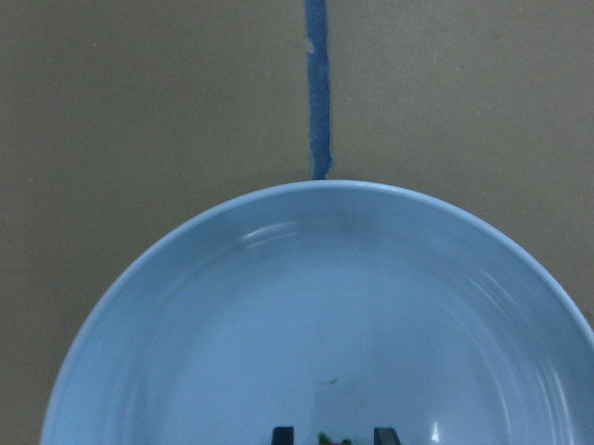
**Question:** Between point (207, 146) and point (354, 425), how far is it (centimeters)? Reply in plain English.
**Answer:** That's roughly 12.8 cm.

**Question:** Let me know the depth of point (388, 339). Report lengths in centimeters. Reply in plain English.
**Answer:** Somewhere near 17.1 cm.

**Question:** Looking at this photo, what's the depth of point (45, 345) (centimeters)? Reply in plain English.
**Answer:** I'd say 17.4 cm.

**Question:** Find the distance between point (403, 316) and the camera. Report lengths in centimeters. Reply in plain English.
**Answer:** Estimated at 17.1 cm.

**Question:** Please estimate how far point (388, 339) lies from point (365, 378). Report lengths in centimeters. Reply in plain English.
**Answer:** Around 1.8 cm, point to point.

